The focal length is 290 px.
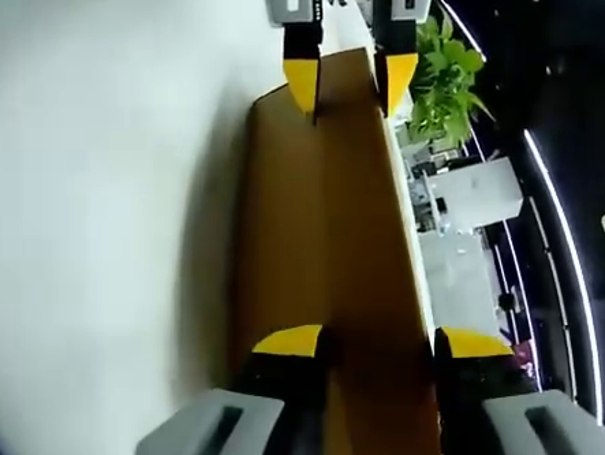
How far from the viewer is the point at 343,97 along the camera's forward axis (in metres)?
0.17

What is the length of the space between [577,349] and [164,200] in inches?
191.99

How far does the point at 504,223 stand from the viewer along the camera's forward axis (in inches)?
174.99

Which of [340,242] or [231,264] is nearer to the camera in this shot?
[340,242]

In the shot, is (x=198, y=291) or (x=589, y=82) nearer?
(x=198, y=291)

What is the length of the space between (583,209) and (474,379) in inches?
143.01

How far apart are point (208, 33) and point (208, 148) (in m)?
0.11

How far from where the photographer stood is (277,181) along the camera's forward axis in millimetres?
177

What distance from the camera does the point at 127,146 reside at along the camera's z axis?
0.445 ft

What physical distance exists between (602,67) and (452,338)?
296.0cm

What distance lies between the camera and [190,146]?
0.18 m

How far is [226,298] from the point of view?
0.18 meters

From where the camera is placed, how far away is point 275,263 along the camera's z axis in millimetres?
156

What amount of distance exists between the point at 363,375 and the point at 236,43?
29.1 centimetres

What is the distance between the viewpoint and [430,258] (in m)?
1.06

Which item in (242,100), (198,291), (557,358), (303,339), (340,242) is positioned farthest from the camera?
(557,358)

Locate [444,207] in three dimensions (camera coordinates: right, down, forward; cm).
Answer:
(260.5, -35.4, 485.5)

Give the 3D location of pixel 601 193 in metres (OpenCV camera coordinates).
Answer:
(2.898, -0.258, 1.671)

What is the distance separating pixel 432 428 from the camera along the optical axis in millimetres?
83

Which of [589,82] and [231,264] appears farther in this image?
[589,82]

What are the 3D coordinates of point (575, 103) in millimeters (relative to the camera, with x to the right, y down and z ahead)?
(2702, -1242, 1719)

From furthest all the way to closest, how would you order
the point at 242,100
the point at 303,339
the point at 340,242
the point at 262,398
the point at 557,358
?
the point at 557,358 → the point at 242,100 → the point at 340,242 → the point at 303,339 → the point at 262,398

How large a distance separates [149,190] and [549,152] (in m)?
4.04
